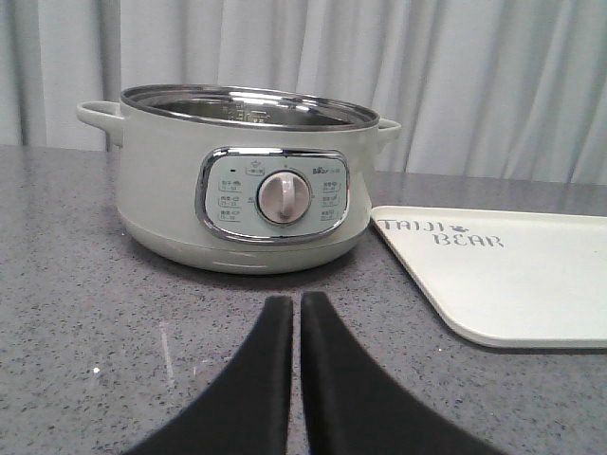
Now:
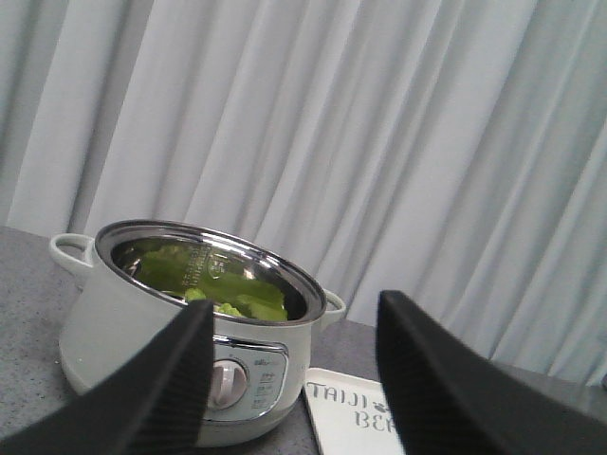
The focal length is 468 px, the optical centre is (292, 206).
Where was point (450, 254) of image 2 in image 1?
[508, 76]
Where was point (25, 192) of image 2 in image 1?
[55, 110]
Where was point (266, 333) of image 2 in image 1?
[317, 139]
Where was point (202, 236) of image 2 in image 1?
[231, 95]
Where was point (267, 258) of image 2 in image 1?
[304, 102]
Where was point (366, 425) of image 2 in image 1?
[447, 242]
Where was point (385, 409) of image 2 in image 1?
[465, 230]
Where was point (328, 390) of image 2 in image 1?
[400, 223]
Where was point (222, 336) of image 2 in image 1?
[272, 148]
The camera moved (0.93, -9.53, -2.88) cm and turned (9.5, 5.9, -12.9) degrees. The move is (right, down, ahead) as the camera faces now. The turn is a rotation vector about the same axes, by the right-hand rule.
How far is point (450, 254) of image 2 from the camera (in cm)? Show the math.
Same point in image 1: (508, 76)
Lens distortion: small
With the camera's turn undone = (508, 76) rotated by (-9.5, -5.9, 12.9) degrees = (461, 202)
Disparity in y = 202 - 254 = -52 px
Pixels from centre = 202 - 206 = -4 px
Depth = (focal length × move down - pixels from centre × move ahead) / disparity = (468 × (-9.53) - (-4) × (-2.88)) / (-52) = (-4460.04 - 11.52) / (-52) = -4471.56 / (-52) = 86.0 cm
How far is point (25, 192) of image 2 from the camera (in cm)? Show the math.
Same point in image 1: (55, 110)
Lens distortion: small
With the camera's turn undone = (55, 110) rotated by (-9.5, -5.9, 12.9) degrees = (20, 128)
Disparity in y = 128 - 192 = -64 px
Pixels from centre = 128 - 206 = -78 px
Depth = (focal length × move down - pixels from centre × move ahead) / disparity = (468 × (-9.53) - (-78) × (-2.88)) / (-64) = (-4460.04 - 224.64) / (-64) = -4684.68 / (-64) = 73.2 cm
